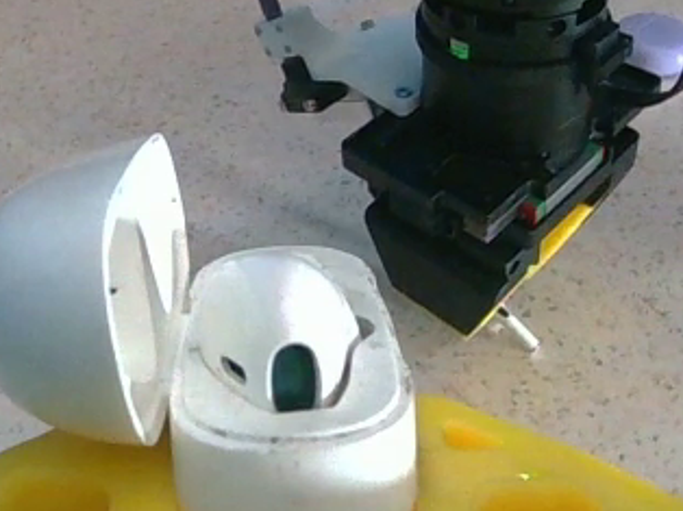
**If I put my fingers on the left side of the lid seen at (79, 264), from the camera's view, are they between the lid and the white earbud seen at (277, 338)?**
no

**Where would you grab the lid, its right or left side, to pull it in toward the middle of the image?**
right

